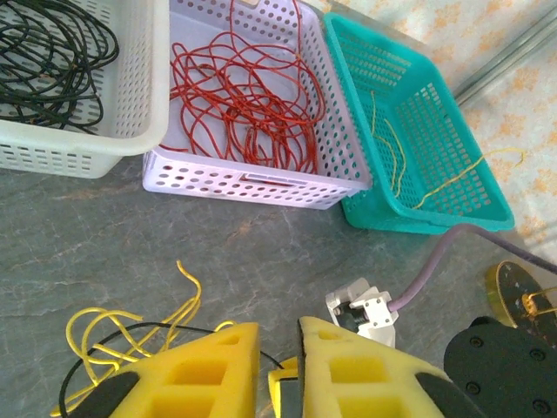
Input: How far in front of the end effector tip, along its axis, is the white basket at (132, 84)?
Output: 11.0 in
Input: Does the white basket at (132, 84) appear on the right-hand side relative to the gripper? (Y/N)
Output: N
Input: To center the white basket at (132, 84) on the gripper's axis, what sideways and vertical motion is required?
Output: left: 5.6 in, then up: 1.5 in
